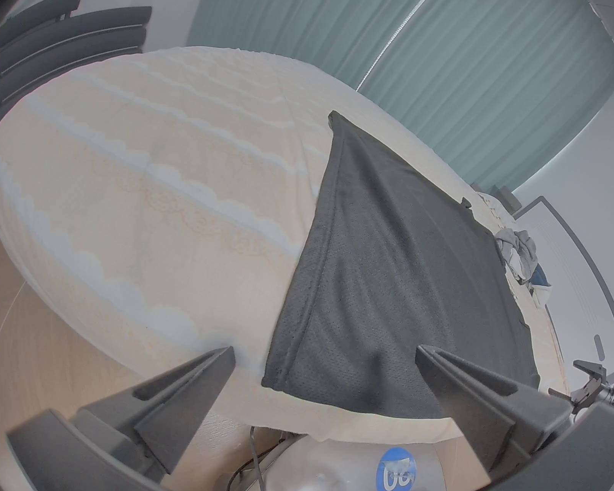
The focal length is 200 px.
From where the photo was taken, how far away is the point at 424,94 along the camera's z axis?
1.14 meters

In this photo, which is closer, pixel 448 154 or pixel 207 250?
pixel 207 250

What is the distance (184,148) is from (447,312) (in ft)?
0.97

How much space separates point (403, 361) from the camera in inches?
4.89

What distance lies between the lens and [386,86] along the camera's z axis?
3.928 feet

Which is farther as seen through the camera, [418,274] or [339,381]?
[418,274]

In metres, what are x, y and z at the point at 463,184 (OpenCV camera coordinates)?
(0.898, -0.368, 0.915)

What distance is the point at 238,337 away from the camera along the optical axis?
3.67 inches

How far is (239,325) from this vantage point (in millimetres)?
95

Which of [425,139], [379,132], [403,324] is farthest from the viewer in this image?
[425,139]

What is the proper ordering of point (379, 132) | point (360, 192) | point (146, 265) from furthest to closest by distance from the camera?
point (379, 132)
point (360, 192)
point (146, 265)

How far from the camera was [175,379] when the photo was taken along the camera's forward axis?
0.05 meters

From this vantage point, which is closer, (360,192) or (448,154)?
(360,192)

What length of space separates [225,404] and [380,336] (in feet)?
0.35

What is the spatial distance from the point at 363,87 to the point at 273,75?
4.334ft

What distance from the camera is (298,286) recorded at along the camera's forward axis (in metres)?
0.12

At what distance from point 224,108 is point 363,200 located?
0.644ft

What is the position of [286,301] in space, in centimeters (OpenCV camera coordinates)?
(-1.2, 3.2, 11.0)

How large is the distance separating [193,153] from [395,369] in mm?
223

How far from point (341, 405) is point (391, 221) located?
0.18 m

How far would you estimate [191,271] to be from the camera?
9.6 cm

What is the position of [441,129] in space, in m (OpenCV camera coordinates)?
(1.073, -0.965, 1.260)

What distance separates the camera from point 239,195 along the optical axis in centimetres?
13.6
